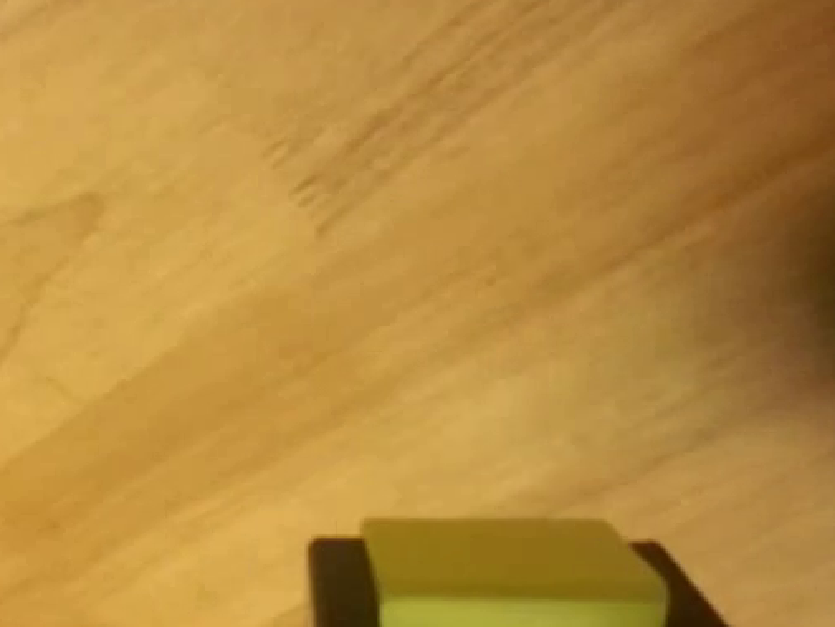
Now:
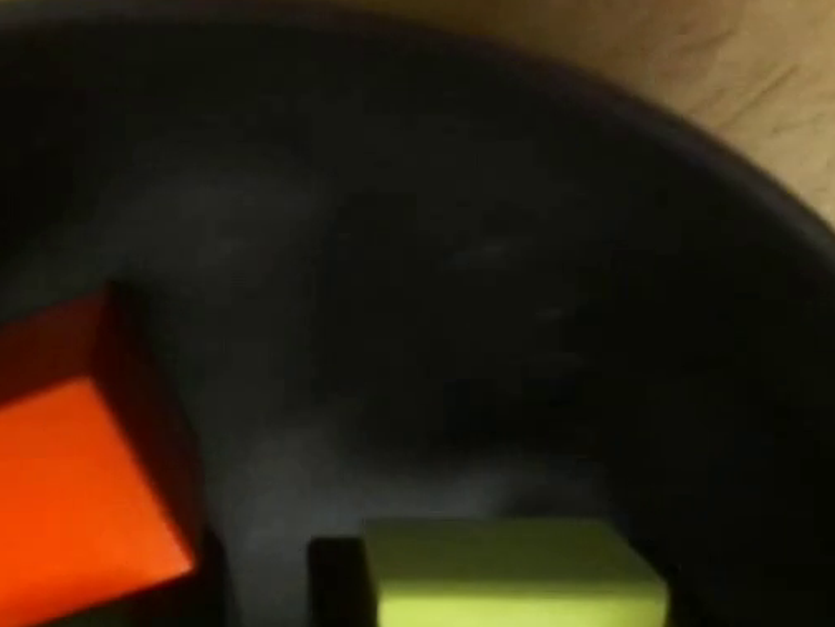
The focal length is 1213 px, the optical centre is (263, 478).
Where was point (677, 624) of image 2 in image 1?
on the gripper
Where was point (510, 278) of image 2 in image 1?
out of view
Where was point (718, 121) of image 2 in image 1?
out of view
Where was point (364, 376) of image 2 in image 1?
out of view
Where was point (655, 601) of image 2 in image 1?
on the gripper
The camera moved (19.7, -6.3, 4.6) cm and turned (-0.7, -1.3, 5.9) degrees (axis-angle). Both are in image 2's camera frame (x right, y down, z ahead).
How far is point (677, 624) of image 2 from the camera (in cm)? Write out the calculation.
Same point in image 1: it moves with the camera, so can't triangulate
Depth by eye ~ 14.4 cm
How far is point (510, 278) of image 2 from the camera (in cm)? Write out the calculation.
Same point in image 1: out of view, so can't triangulate
Depth by eye ~ 16.7 cm
